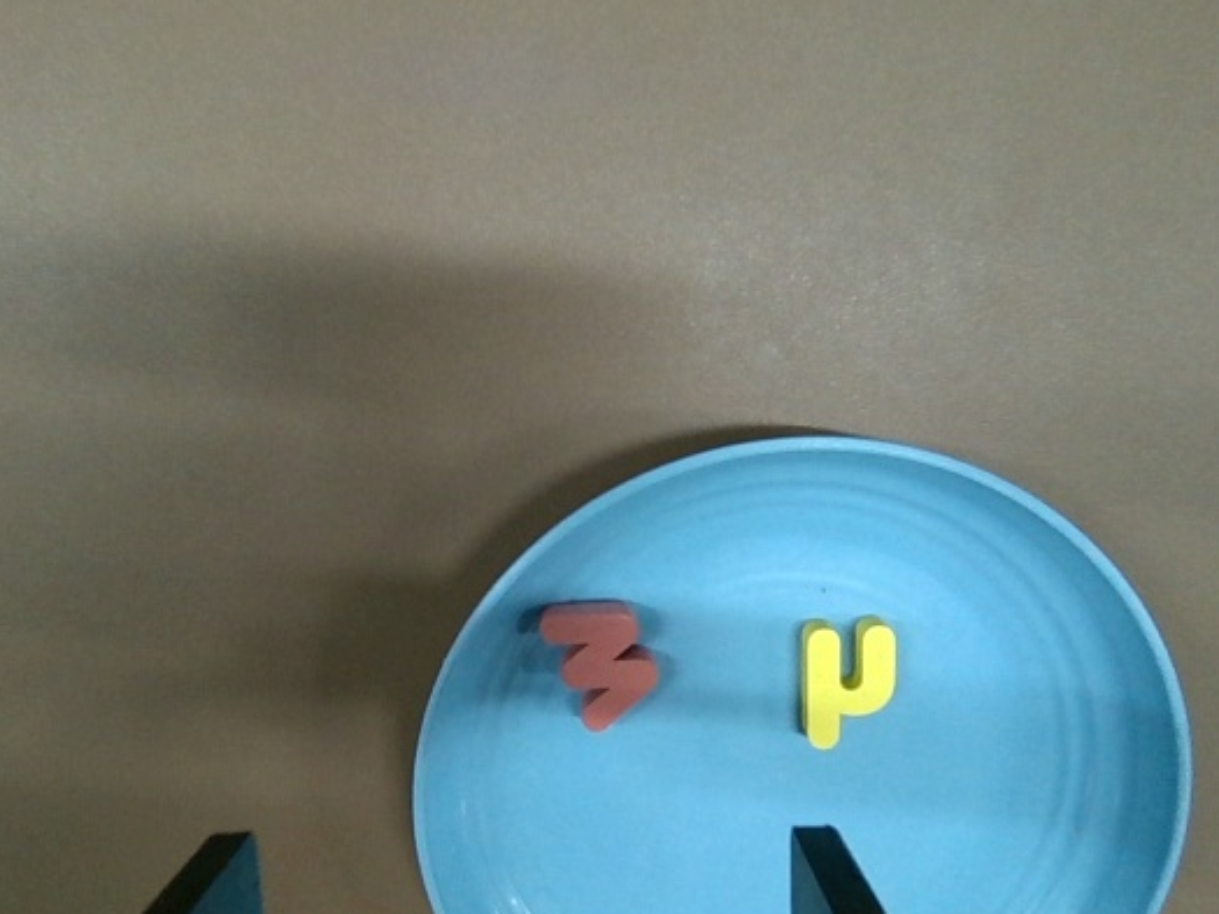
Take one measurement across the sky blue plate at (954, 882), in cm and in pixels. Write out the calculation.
Real size: about 19.1 cm
Edge pixels: (412, 815), (1175, 679)
Size in the image = sqrt((1175 - 412)^2 + (815 - 679)^2) = 775 px
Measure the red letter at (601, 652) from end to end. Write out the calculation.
Real size: about 3.2 cm
Edge pixels: (578, 604), (630, 710)
Size in the image = sqrt((630 - 578)^2 + (710 - 604)^2) = 118 px
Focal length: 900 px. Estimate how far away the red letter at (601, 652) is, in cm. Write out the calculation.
Distance from the camera = focal length * real size / size in the image = 900 * 3.2 / 118 = 24.4 cm
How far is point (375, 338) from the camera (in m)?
0.228
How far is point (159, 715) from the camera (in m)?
0.250
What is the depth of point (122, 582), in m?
0.242
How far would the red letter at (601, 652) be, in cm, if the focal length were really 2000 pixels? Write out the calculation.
Distance from the camera = focal length * real size / size in the image = 2000 * 3.2 / 118 = 54.2 cm
